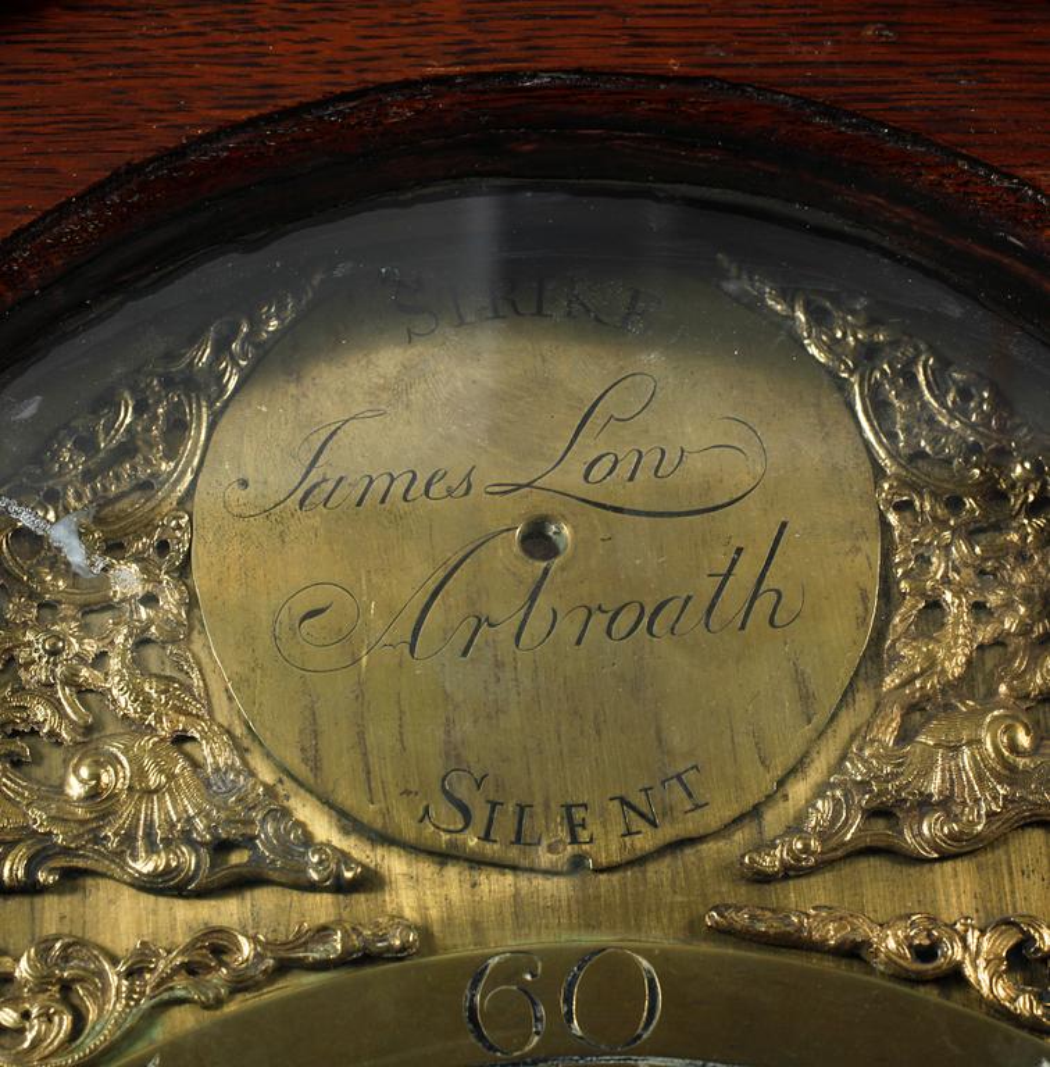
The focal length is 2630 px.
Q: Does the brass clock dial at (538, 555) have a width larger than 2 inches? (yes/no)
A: Yes
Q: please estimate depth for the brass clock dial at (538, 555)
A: 46.4 centimeters
